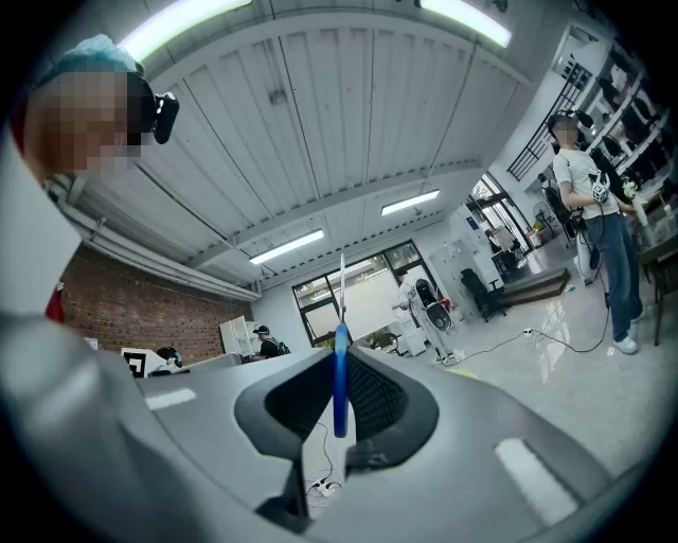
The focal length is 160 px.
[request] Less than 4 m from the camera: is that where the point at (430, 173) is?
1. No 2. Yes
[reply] 2.
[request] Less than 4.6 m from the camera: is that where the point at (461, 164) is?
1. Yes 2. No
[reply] 1.
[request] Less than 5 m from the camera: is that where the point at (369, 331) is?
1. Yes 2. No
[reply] 1.
